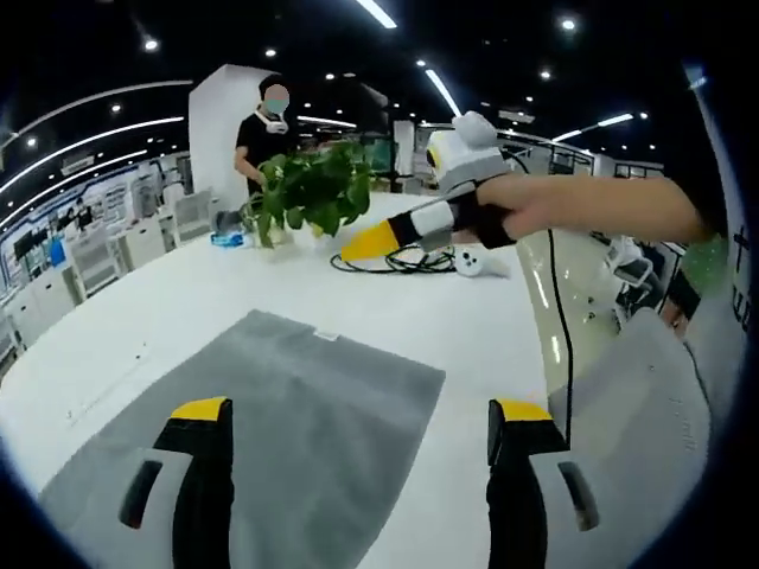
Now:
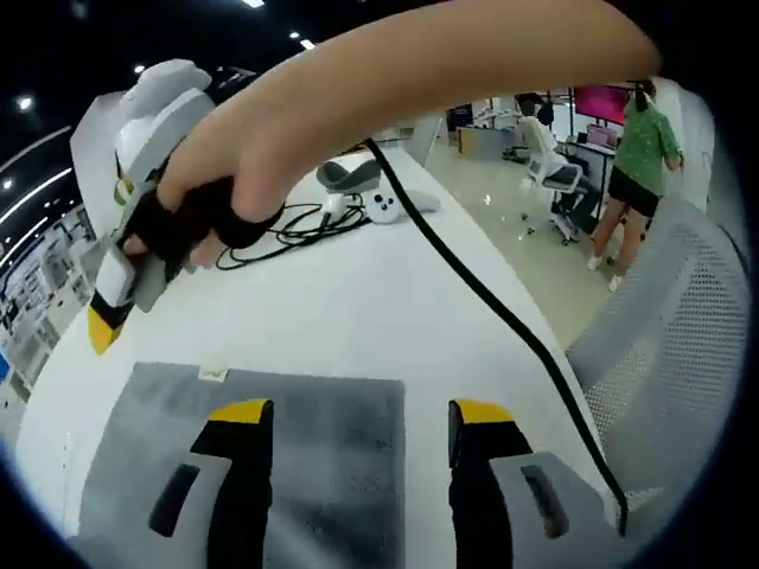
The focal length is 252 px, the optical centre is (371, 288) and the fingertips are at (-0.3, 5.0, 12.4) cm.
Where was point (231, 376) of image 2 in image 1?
[340, 339]
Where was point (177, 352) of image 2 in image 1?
[293, 313]
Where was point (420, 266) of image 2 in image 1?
[482, 313]
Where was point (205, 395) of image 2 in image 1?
[317, 347]
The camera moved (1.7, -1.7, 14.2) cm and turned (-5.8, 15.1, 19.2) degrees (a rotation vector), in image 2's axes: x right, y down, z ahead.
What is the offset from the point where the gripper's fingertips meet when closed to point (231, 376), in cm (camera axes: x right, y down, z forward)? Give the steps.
In image 1: (340, 339)
Lens distortion: too large to triangulate
Estimated depth ≈ 20.0 cm
Right of the camera ≈ -13.1 cm
Down from the camera ≈ 8.2 cm
Offset = (right, down, depth) − fingertips = (-13.1, 8.2, 20.0) − (-0.3, 5.0, 12.4) = (-12.8, 3.2, 7.6) cm
Would closing now pinch that exact spot? no
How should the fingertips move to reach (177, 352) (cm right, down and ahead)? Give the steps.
In image 1: (293, 313)
Lens distortion: too large to triangulate
Estimated depth ≈ 23.2 cm
Right of the camera ≈ -23.6 cm
Down from the camera ≈ 7.8 cm
Offset = (right, down, depth) − fingertips = (-23.6, 7.8, 23.2) − (-0.3, 5.0, 12.4) = (-23.3, 2.8, 10.8) cm
Would closing now pinch that exact spot? no
